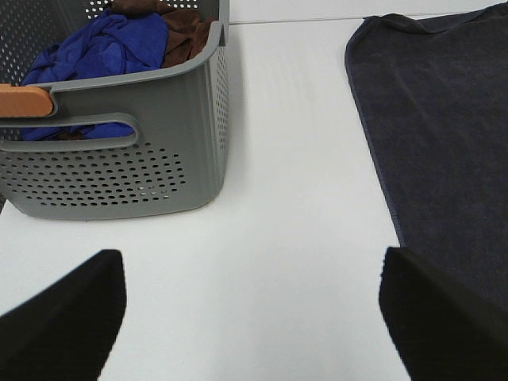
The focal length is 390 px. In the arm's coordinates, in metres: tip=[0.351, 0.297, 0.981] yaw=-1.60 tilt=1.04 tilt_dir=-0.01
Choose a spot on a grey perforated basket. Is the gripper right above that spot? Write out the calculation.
Grey perforated basket: at (152, 152)
Where the gripper would land: below the image
Error right in the image ≈ -0.091 m
Error up in the image ≈ 0.182 m
Image right, in the arm's axes = (cos(yaw), sin(yaw)) = (cos(-1.60), sin(-1.60)) = (-0.029, -1.000)
Image up, in the arm's axes = (-sin(yaw), cos(yaw)) = (1.000, -0.029)
Move = error right × image right + error up × image up = -0.091 × (-0.029, -1.000) + 0.182 × (1.000, -0.029) = (0.185, 0.086) m
New position = tip + move = (0.351, 0.297) + (0.185, 0.086) = (0.536, 0.383) m
Length of the move = √(0.185² + 0.086²) = 0.204 m
Lined up (within 0.02 m)? 0.204 ≥ 0.02, so no
